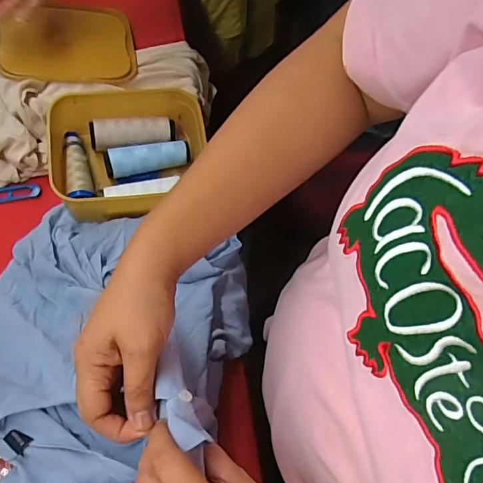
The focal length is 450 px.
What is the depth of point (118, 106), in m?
0.56
